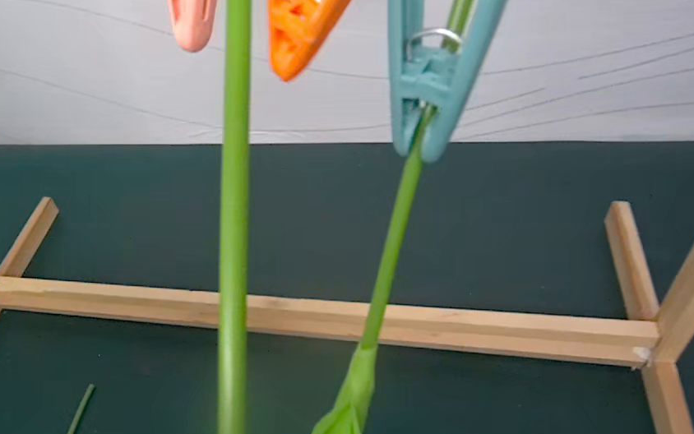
Quick one: depth of point x=516, y=406?
[A] 20.5 cm [B] 44.9 cm
B
Let me know the depth of point x=526, y=355.
[A] 46.2 cm [B] 83.7 cm [C] 14.1 cm [D] 25.5 cm
A
What's the distance between point x=99, y=62 and point x=159, y=192?
[A] 38.7 cm [B] 58.4 cm [C] 17.0 cm [D] 25.7 cm
C
Distance of point x=121, y=420 from the lens?
[A] 44.4 cm [B] 23.2 cm
A
Is the camera more than 30 cm away from point x=99, y=62?
[A] No [B] Yes
B
Could you work out the distance between point x=121, y=420 and point x=432, y=403?
[A] 72.3 cm [B] 43.3 cm [C] 15.5 cm [D] 25.9 cm
D
Report the point-to-point distance between point x=238, y=189 and point x=516, y=406.
[A] 40.0 cm [B] 21.2 cm [C] 75.6 cm [D] 11.2 cm
A
So how far away from us is point x=238, y=189 in this picture?
[A] 14.9 cm [B] 10.1 cm
B
